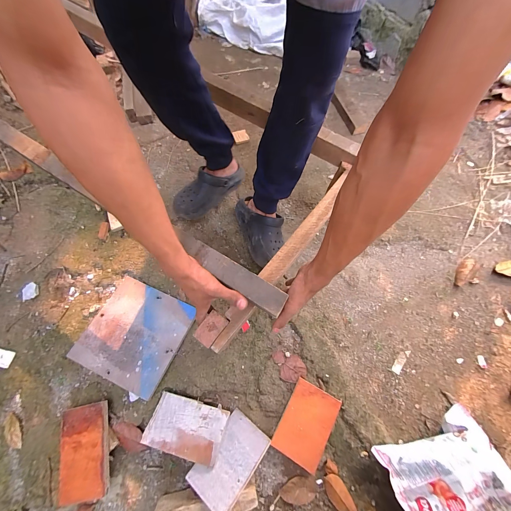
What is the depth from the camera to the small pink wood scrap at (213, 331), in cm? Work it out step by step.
Opposite edges: (220, 314), (200, 342)
True size across the view ≈ 6.5 cm
Size in pixels = √((220 - 200)² + (342 - 314)²) = 34 px
Focal length ≈ 240 px
Depth = focal length · true size / size in pixels = 240 · 6.5 / 34 = 45.9 cm
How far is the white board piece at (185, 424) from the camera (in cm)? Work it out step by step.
Opposite edges: (151, 416), (221, 440)
True size across the view ≈ 17.5 cm
Size in pixels = √((221 - 151)² + (440 - 416)²) = 74 px
Depth = focal length · true size / size in pixels = 240 · 17.5 / 74 = 56.8 cm
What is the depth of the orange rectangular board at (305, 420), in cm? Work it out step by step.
Opposite edges: (323, 390), (291, 460)
True size across the view ≈ 18.5 cm
Size in pixels = √((323 - 291)² + (460 - 390)²) = 77 px
Depth = focal length · true size / size in pixels = 240 · 18.5 / 77 = 57.7 cm
